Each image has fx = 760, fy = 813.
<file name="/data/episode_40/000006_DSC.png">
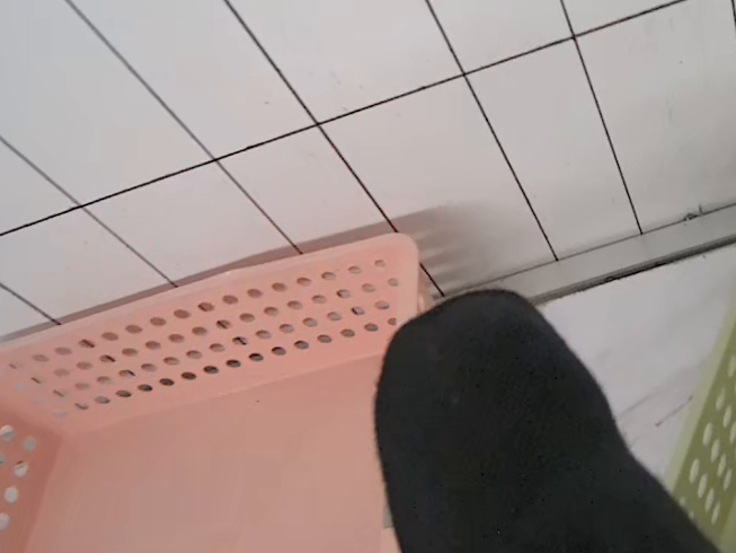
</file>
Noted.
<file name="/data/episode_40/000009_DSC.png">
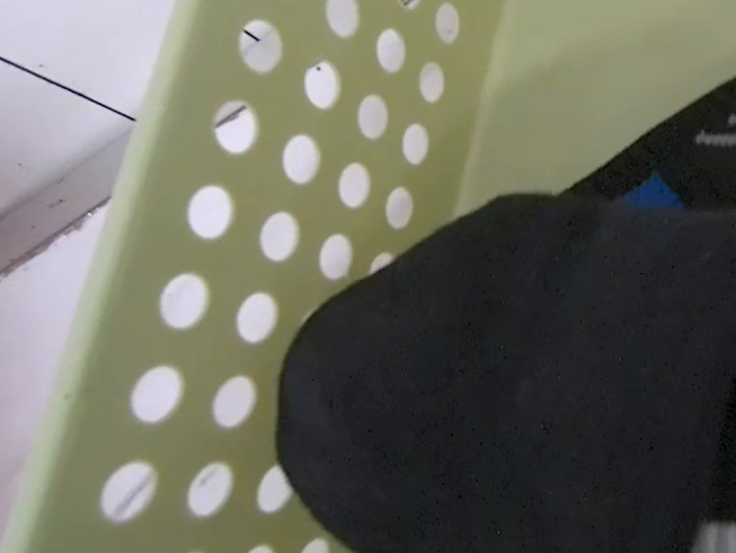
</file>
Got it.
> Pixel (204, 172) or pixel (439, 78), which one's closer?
pixel (204, 172)
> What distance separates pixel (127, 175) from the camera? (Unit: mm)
roughly 142 mm
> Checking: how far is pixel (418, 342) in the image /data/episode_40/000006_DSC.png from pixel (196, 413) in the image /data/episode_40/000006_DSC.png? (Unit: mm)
roughly 398 mm
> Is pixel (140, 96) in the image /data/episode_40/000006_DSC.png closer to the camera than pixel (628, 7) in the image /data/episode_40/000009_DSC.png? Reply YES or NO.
NO
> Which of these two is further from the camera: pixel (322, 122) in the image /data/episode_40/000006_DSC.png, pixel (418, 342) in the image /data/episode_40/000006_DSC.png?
pixel (322, 122) in the image /data/episode_40/000006_DSC.png
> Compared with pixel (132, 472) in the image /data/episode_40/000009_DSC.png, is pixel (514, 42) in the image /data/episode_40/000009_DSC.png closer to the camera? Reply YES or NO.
NO
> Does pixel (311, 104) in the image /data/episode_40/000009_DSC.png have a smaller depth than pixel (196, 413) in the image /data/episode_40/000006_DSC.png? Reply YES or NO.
YES
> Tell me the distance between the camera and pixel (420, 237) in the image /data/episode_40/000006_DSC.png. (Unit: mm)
roughly 463 mm
